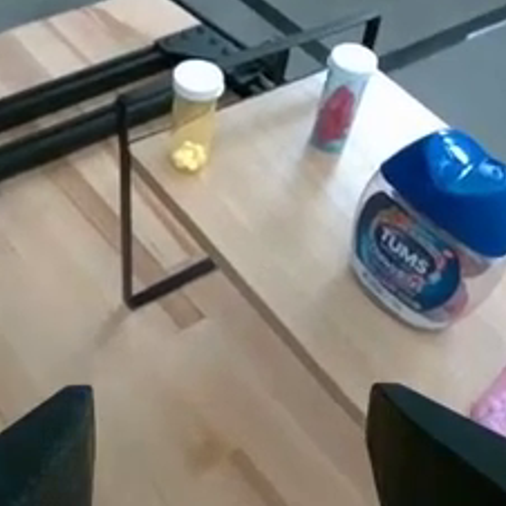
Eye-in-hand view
After rotating the picture half a turn, is the yellow bottle at (x=200, y=108) on the left or right of the blue bottle at (x=437, y=231)? -> right
If the blue bottle at (x=437, y=231) and the yellow bottle at (x=200, y=108) were packed in a box in reverse order from how the photo shows them, which side would the yellow bottle at (x=200, y=108) be on, left or right? -> right
